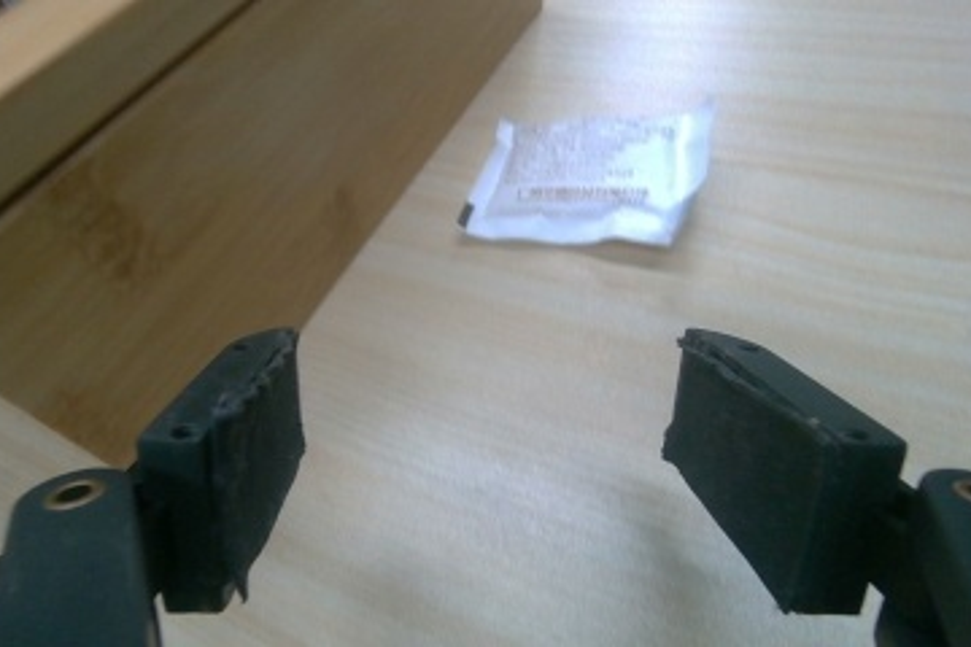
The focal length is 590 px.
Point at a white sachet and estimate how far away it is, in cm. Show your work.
Location: (592, 176)
Endpoints: (485, 169), (706, 174)
Size in the image = √((706 − 485)² + (174 − 169)²) = 221 px
Physical size ≈ 6.3 cm
Distance = focal length × physical size ÷ size in the image = 590 × 6.3 ÷ 221 = 16.8 cm
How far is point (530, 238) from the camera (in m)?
0.17
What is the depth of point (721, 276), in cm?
15.3
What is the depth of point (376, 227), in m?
0.18
